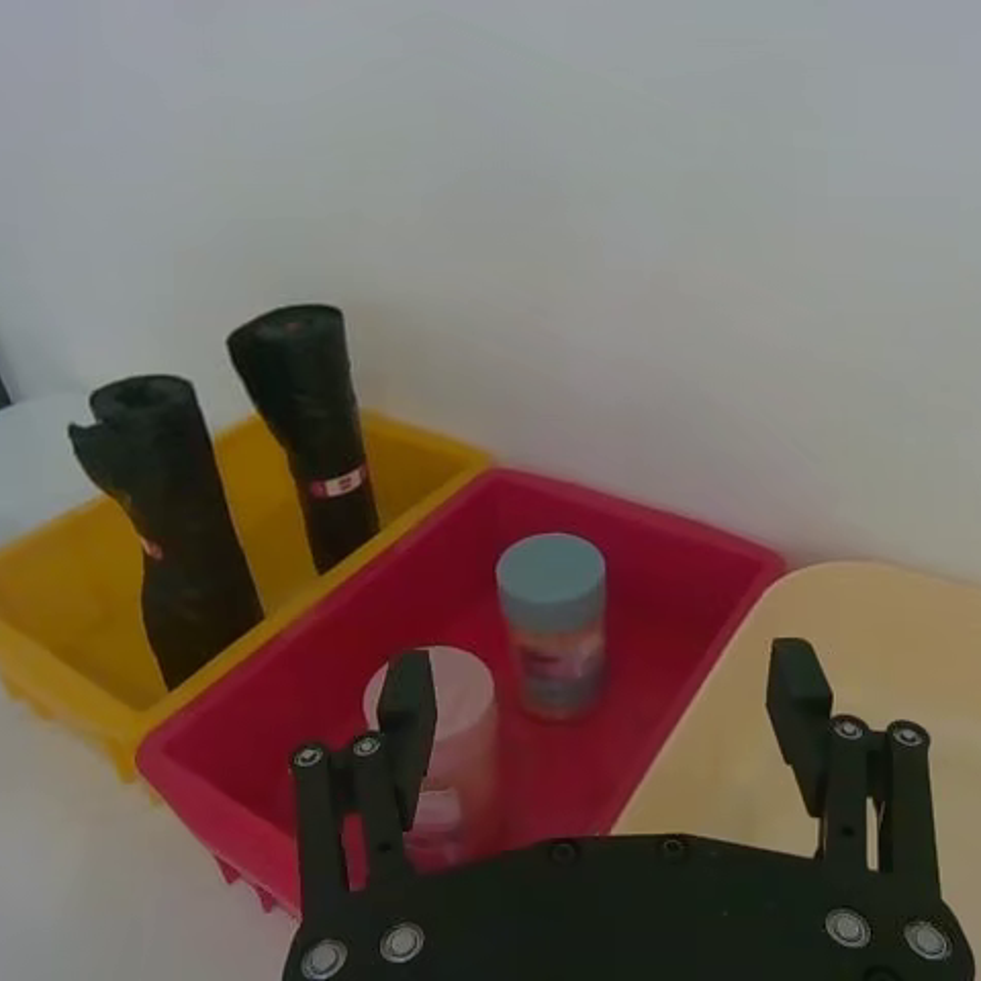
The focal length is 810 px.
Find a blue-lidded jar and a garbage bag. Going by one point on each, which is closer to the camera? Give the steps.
Blue-lidded jar: pixel (550, 573), depth ≈ 35.9 cm
Garbage bag: pixel (146, 448), depth ≈ 32.4 cm
Compare the depths: 32.4 < 35.9
Closer: garbage bag
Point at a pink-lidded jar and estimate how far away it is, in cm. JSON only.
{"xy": [458, 808], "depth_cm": 30.6}
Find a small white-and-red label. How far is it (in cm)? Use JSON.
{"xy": [342, 485], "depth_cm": 43.9}
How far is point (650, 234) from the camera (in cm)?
35.5
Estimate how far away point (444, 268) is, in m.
0.42
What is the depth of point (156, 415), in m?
0.33
